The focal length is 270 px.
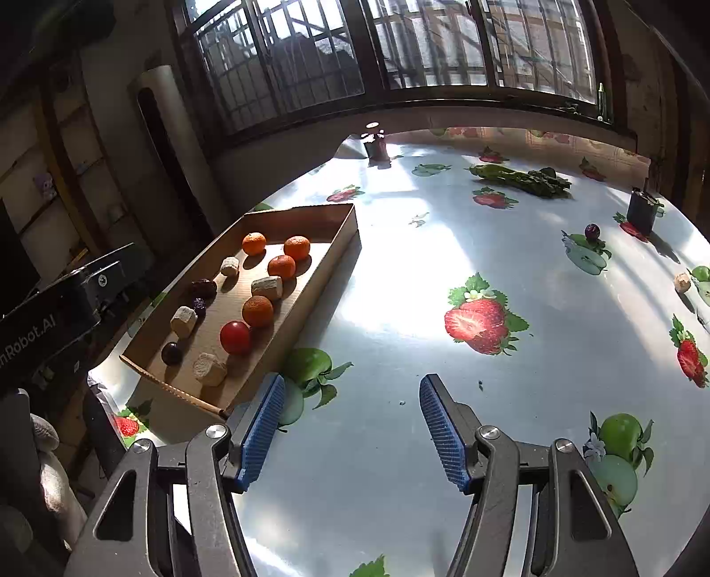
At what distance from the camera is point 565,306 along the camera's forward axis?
19.5 centimetres

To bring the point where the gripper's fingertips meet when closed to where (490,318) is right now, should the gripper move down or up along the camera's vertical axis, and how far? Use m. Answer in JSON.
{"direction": "up", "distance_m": 0.026}

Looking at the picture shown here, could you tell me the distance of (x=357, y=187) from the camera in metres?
0.49

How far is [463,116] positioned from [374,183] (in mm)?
910

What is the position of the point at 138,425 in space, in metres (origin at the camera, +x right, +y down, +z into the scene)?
(-0.217, 0.122, 0.195)

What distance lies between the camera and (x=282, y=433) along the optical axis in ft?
0.59

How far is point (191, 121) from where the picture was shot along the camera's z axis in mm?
1353

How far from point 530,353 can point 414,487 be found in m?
0.13

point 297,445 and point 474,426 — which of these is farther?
point 297,445

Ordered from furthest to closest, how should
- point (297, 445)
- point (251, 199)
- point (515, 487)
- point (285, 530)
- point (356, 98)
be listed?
point (251, 199) > point (356, 98) > point (297, 445) > point (285, 530) > point (515, 487)

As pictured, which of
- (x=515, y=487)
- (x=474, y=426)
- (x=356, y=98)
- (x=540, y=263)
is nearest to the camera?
(x=515, y=487)

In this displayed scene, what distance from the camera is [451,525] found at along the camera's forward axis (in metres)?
0.11

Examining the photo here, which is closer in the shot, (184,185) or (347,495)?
(347,495)

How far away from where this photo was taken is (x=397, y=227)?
0.35 meters

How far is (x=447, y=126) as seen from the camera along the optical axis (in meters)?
1.02

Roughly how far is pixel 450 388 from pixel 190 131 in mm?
2129

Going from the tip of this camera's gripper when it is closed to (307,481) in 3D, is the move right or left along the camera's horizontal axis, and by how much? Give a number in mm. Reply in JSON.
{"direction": "left", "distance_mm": 30}

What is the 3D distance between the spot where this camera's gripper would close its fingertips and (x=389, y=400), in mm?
66

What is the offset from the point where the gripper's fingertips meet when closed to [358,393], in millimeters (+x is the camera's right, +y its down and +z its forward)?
(4, 27, 63)

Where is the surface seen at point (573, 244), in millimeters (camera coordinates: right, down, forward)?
(278, -78, 249)

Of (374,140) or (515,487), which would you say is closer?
(515,487)

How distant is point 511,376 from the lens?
0.555 feet

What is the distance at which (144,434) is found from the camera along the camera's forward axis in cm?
18.7

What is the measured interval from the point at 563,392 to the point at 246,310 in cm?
28.0

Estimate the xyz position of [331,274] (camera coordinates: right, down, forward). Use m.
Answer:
(-0.021, -0.035, 0.300)

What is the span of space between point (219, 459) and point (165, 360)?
0.782 feet

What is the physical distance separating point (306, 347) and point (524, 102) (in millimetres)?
1354
